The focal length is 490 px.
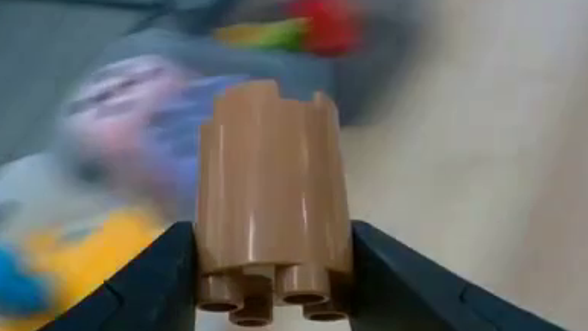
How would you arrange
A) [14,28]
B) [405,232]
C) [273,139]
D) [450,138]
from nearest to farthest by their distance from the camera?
1. [273,139]
2. [405,232]
3. [450,138]
4. [14,28]

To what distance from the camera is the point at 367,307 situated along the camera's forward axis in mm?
90

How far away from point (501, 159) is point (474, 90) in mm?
66

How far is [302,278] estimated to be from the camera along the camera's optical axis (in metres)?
0.09

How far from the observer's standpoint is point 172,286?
73 mm

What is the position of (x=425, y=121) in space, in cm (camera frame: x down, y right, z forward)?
(-3.3, 9.7, 38.4)

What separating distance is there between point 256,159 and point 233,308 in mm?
29

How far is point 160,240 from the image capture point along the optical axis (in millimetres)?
93

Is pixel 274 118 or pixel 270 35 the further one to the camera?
pixel 270 35

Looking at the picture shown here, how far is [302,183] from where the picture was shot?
9.6cm

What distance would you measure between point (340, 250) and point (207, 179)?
30mm

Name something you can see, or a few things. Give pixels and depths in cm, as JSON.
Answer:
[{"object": "tan block", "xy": [273, 200], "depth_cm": 9.2}]

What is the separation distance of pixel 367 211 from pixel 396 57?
4.65 inches

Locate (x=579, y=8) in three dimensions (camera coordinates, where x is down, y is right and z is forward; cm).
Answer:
(-12.1, 21.7, 40.7)

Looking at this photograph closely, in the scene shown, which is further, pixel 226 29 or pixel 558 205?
pixel 226 29

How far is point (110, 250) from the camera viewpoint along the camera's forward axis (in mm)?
283

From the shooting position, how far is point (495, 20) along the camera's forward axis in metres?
0.42

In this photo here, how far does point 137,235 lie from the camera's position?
11.65 inches
